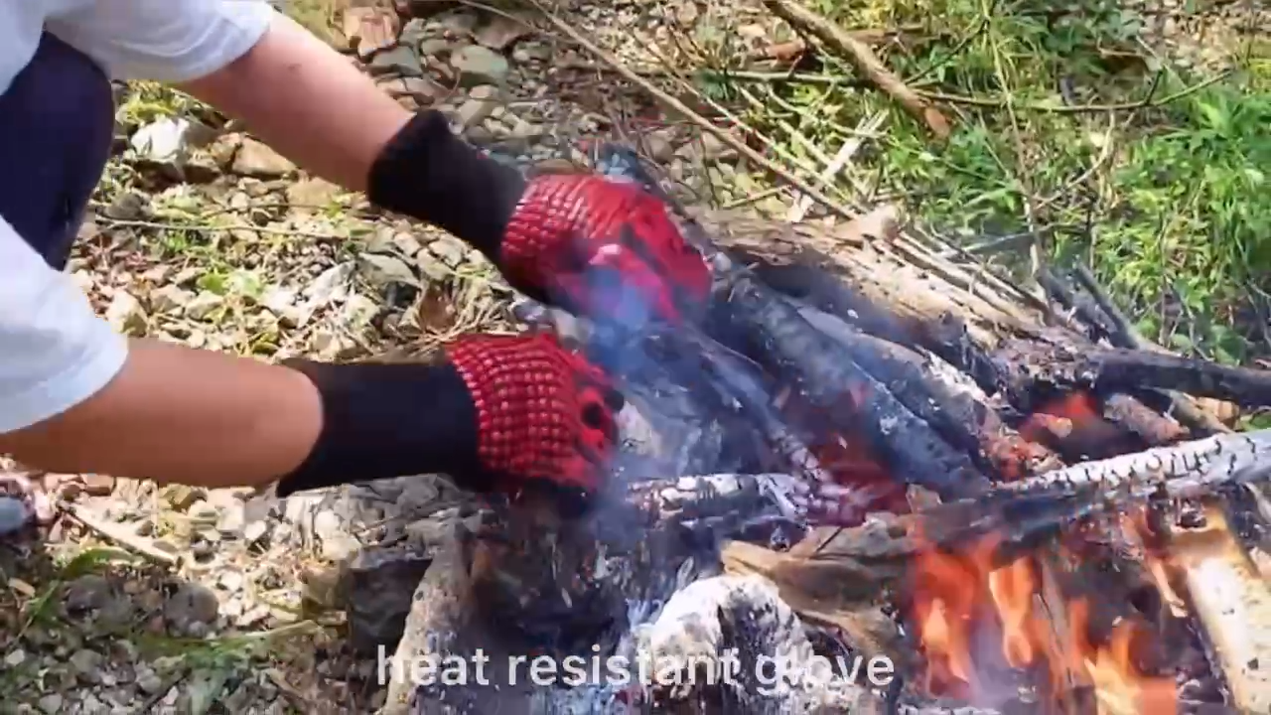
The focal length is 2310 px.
Q1. I'm curious how wide the black glove cuff located at (389, 426) is. Round it.
A1. 0.1 meters

